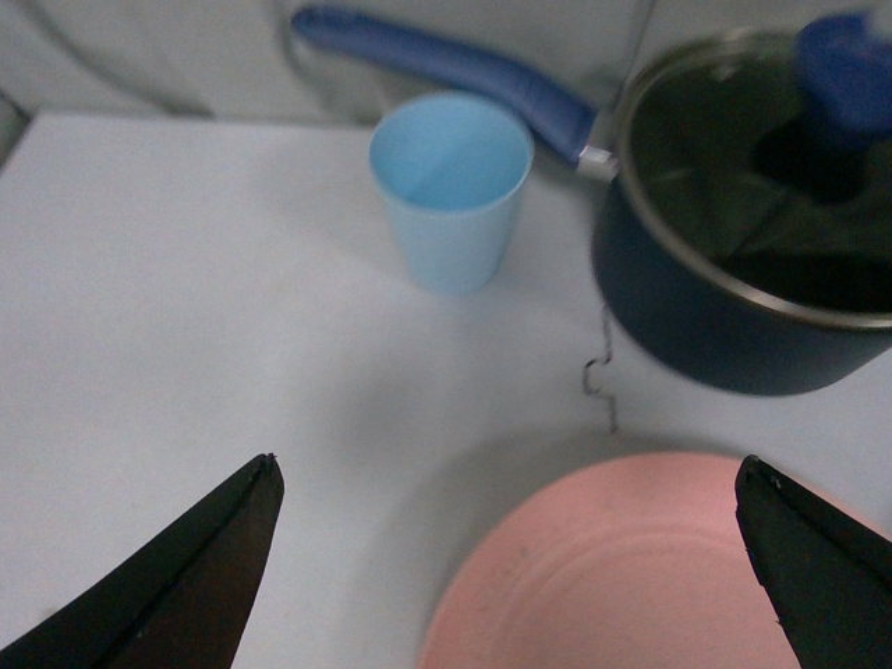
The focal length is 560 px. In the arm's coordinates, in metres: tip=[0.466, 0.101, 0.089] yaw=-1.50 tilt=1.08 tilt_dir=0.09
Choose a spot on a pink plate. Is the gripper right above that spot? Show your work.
Pink plate: at (627, 572)
Where the gripper would land: (471, 582)
Error right in the image ≈ 0.070 m
Error up in the image ≈ 0.008 m
Image right, in the arm's axes = (cos(yaw), sin(yaw)) = (cos(-1.50), sin(-1.50)) = (0.071, -0.997)
Image up, in the arm's axes = (-sin(yaw), cos(yaw)) = (0.997, 0.071)
Move = error right * image right + error up * image up = 0.070 * (0.071, -0.997) + 0.008 * (0.997, 0.071) = (0.013, -0.069) m
New position = tip + move = (0.466, 0.101) + (0.013, -0.069) = (0.479, 0.032) m
Length of the move = sqrt(0.013^2 + (-0.069)^2) = 0.070 m
Lined up (within 0.02 m)? 0.070 >= 0.02, so no
